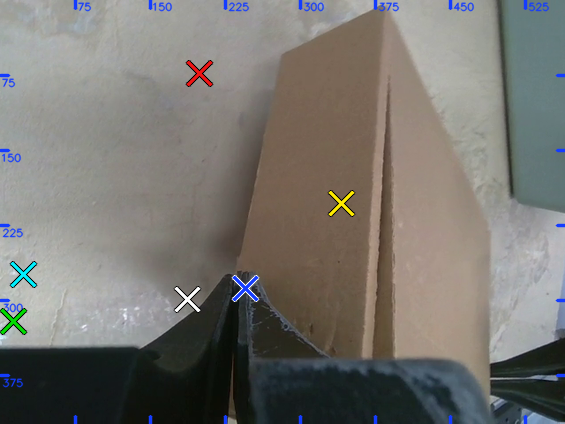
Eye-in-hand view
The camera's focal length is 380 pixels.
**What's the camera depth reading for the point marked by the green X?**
Roughly 187 mm.

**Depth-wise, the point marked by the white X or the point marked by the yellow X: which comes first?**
The point marked by the yellow X.

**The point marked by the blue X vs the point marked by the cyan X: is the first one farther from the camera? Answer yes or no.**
No.

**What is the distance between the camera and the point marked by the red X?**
Roughly 230 mm.

